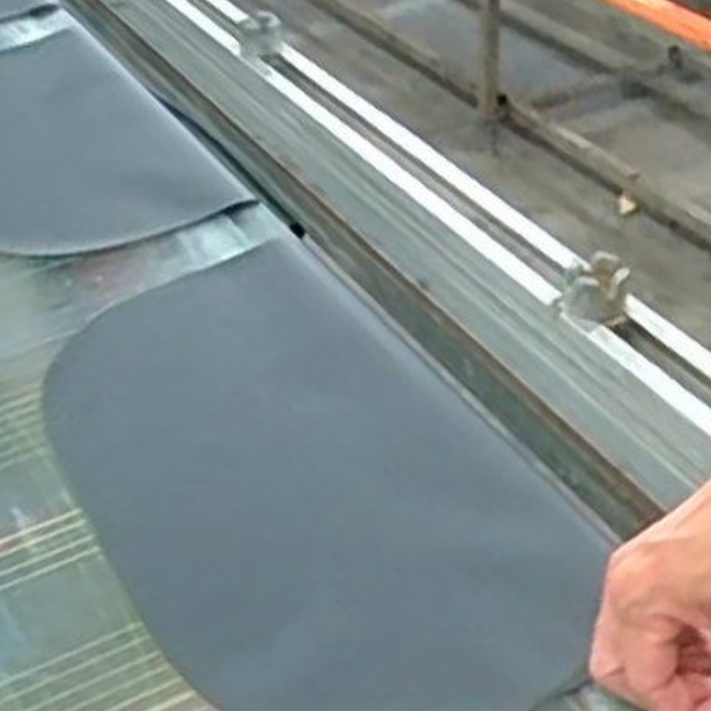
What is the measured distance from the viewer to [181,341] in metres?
0.783

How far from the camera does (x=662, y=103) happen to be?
9.160 ft

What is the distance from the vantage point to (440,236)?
86.9 centimetres

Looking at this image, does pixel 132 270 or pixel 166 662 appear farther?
pixel 132 270

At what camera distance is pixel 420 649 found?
58.0 cm

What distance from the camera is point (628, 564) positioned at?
50.8 centimetres

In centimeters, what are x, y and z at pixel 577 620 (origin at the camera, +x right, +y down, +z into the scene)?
(10.7, 12.9, 57.4)

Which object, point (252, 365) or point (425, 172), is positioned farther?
point (425, 172)

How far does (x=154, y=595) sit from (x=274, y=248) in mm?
331

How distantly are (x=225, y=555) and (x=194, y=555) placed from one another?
0.057 ft

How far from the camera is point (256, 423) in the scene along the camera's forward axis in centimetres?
71.8

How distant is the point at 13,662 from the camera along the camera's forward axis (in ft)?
1.889

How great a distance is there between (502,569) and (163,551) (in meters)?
0.184

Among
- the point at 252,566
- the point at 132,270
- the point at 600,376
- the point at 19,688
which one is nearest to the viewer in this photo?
the point at 19,688

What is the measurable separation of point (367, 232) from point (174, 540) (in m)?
0.324

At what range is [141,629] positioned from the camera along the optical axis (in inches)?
23.20

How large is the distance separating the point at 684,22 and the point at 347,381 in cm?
139.3

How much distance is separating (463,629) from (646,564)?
12.1 centimetres

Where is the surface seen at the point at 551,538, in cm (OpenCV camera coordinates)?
(10.2, 9.5, 61.6)

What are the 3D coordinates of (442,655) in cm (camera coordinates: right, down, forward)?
(4.2, 14.6, 57.5)

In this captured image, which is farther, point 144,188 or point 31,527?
point 144,188

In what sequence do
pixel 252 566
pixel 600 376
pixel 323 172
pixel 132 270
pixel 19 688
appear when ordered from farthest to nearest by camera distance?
pixel 323 172 → pixel 132 270 → pixel 600 376 → pixel 252 566 → pixel 19 688

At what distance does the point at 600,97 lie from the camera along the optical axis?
272.1 cm
